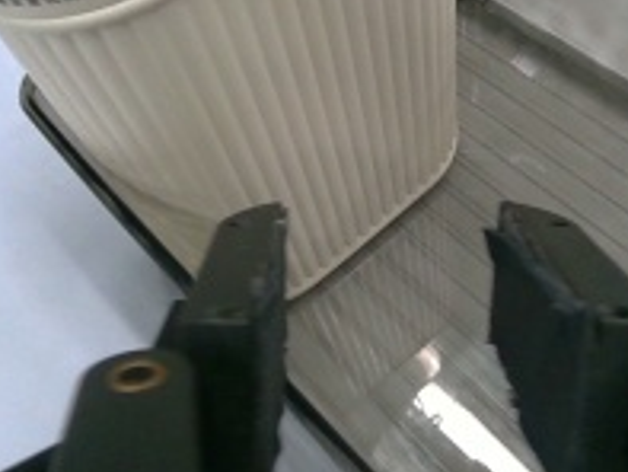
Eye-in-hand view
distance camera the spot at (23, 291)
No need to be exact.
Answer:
0.23 metres.
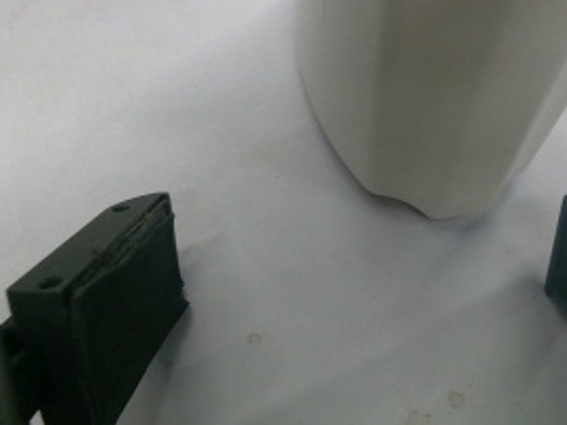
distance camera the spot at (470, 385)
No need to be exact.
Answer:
0.09 metres.
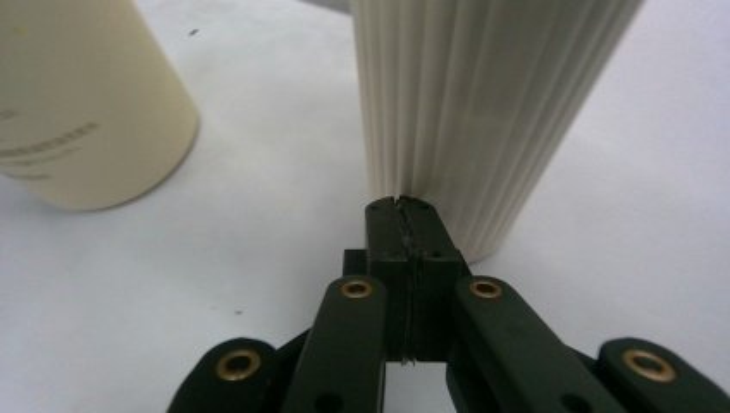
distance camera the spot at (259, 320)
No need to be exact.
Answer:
0.13 metres.
